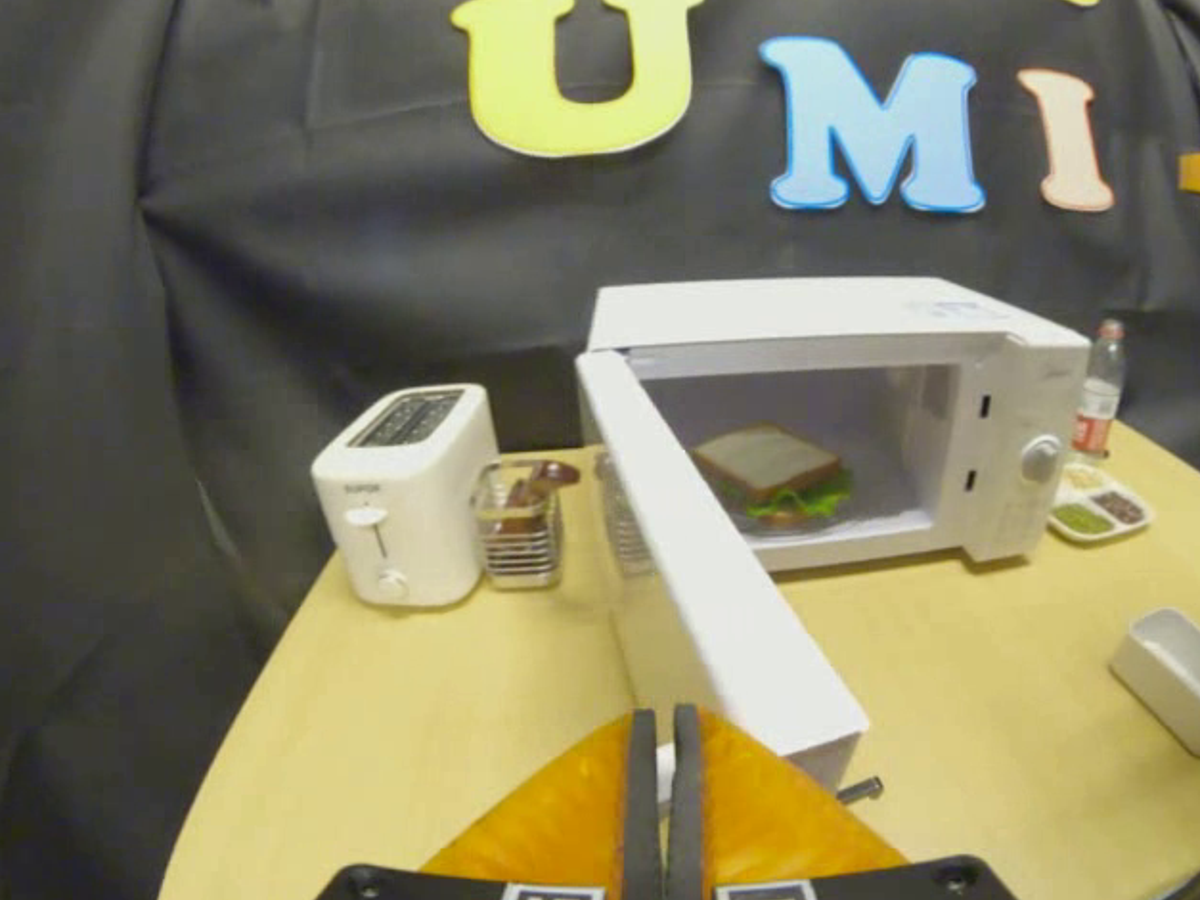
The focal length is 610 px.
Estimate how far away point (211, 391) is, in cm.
76.1
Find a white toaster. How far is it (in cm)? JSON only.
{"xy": [412, 450], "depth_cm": 51.2}
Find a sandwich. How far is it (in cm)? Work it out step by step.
Pixel: (777, 475)
Endpoints: (702, 442), (837, 510)
Size in pixels = √((837 − 702)² + (510 − 442)²) = 151 px
Physical size ≈ 16.8 cm
Depth = focal length × physical size ÷ size in pixels = 610 × 16.8 ÷ 151 = 67.9 cm
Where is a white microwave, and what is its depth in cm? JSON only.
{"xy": [906, 380], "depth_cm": 60.4}
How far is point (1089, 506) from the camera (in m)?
0.61
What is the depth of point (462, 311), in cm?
78.0
